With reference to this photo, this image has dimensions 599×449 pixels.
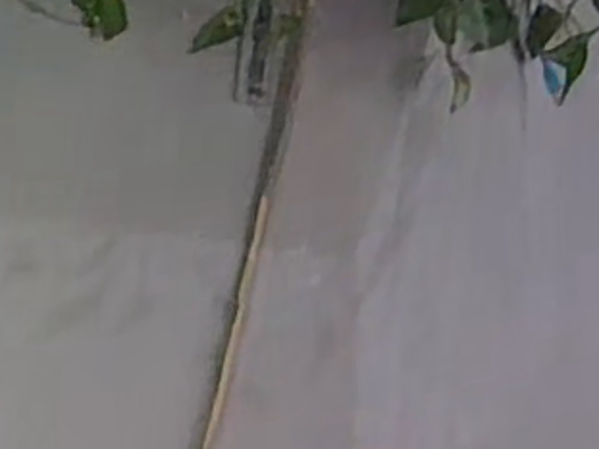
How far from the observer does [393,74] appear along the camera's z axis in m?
0.817

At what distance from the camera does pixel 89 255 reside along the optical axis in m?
0.719

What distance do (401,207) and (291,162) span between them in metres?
0.115

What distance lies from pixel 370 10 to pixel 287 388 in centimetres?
28.2

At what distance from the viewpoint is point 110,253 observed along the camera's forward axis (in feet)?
2.382

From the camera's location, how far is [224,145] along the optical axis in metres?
0.755

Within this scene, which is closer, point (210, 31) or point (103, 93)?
point (210, 31)

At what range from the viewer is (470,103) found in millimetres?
845

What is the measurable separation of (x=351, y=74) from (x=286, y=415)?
0.255 m

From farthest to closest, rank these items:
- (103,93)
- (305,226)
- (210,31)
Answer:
(305,226) → (103,93) → (210,31)

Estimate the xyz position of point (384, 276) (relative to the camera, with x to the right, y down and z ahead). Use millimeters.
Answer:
(65, 40, 841)

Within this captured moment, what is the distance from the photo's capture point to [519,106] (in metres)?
0.884

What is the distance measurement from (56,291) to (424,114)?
1.028ft

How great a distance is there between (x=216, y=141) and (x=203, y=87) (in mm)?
39

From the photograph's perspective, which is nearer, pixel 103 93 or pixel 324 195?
pixel 103 93

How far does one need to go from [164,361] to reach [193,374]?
0.025 metres

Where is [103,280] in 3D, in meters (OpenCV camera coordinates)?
(-0.133, 0.038, 0.724)

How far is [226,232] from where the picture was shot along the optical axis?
763 mm

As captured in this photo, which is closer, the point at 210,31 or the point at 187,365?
the point at 210,31

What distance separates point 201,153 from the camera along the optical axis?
0.750 m

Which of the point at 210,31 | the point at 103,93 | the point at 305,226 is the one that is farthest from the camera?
the point at 305,226

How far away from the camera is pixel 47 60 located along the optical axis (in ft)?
2.271

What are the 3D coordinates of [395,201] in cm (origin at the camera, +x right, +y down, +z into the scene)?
(7.4, -1.8, 84.5)
